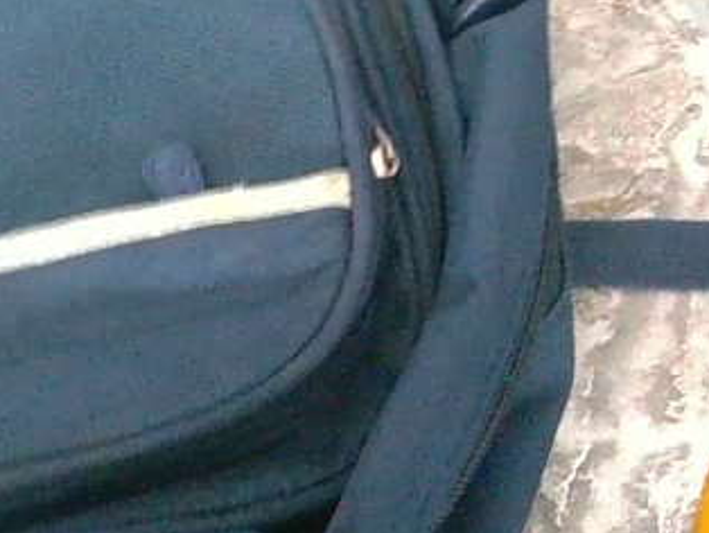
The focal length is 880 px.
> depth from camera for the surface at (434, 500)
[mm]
177
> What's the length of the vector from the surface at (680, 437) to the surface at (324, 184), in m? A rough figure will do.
0.11
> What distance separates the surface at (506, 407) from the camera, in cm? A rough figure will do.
19
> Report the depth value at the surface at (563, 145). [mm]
292
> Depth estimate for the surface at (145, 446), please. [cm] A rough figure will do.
17
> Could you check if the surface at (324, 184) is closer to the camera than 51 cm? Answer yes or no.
yes
